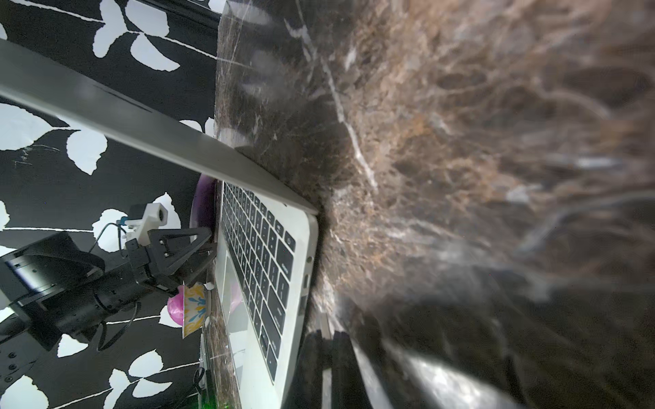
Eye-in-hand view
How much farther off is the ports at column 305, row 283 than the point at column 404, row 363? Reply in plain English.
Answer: The ports at column 305, row 283 is farther from the camera than the point at column 404, row 363 by 49 millimetres.
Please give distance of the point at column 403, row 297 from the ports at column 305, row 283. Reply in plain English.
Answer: The straight-line distance between the point at column 403, row 297 and the ports at column 305, row 283 is 63 millimetres.
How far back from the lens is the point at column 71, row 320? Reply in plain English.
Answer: From the lens, the point at column 71, row 320 is about 293 millimetres away.
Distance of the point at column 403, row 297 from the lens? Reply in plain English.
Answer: In this image, the depth of the point at column 403, row 297 is roughly 81 millimetres.
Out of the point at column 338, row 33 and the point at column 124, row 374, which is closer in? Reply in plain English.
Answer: When the point at column 338, row 33 and the point at column 124, row 374 are compared by distance to the camera, the closer is the point at column 338, row 33.
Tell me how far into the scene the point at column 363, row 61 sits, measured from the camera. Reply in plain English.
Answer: The point at column 363, row 61 sits 102 millimetres from the camera.
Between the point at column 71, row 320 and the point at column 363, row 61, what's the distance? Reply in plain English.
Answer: Going straight from the point at column 71, row 320 to the point at column 363, row 61 covers 437 millimetres.
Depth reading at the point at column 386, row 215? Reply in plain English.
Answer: From the viewpoint of this photo, the point at column 386, row 215 is 88 millimetres away.
